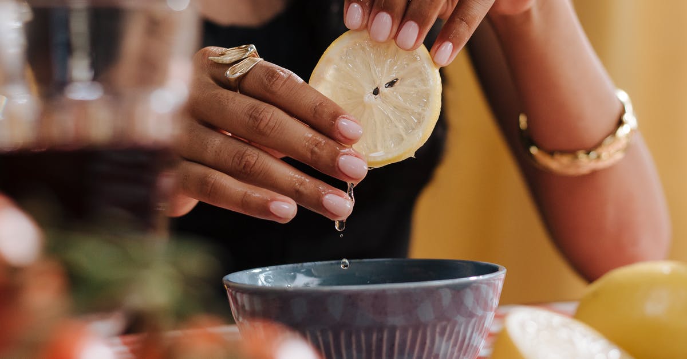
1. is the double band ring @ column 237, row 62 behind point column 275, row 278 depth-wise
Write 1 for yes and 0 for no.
1
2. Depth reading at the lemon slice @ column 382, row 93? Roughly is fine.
Roughly 481 millimeters.
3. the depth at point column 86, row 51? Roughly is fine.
Roughly 618 millimeters.
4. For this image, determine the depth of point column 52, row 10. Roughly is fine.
Roughly 595 millimeters.
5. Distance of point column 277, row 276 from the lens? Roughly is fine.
Roughly 417 millimeters.
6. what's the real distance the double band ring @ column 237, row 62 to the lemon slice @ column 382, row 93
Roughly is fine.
Roughly 82 millimeters.
